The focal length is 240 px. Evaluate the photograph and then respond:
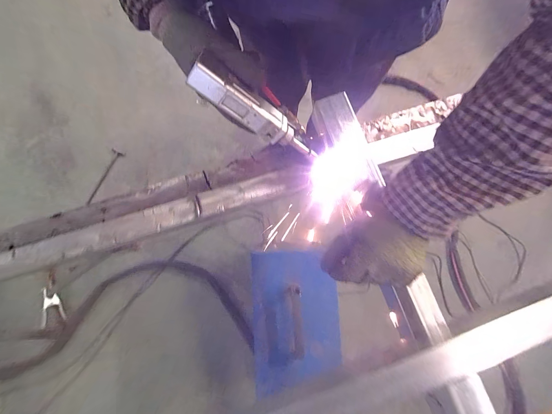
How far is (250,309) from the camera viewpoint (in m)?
1.122

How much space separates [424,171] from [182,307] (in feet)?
3.953

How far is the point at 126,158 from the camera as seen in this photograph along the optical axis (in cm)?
120.9

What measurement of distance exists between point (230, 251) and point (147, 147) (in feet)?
2.182

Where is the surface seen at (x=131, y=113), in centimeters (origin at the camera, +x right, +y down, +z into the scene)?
(-78.7, -51.1, 130.7)

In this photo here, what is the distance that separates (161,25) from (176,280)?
3.435ft

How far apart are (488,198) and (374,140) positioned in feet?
0.711

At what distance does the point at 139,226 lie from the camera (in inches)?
15.24

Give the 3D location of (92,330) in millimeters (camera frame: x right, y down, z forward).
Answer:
(-832, 560, 1085)

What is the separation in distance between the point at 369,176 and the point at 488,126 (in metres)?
0.151

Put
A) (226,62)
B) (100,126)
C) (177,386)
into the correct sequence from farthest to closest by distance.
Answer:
(100,126) → (177,386) → (226,62)

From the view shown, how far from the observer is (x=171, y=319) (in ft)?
3.755

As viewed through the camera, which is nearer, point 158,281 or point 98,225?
point 98,225

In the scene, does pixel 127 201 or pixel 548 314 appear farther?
pixel 127 201

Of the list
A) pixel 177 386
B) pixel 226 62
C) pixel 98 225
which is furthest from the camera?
pixel 177 386

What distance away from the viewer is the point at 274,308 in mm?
695

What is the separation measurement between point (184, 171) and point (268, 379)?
0.956m

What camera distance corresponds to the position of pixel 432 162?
26.1 centimetres

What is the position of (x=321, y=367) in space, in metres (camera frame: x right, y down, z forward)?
(0.122, 0.428, 0.636)

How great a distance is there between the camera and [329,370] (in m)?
0.632

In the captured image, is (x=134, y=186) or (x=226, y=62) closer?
(x=226, y=62)

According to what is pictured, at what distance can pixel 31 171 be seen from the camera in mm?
1142

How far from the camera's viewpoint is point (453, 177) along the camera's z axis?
0.251m
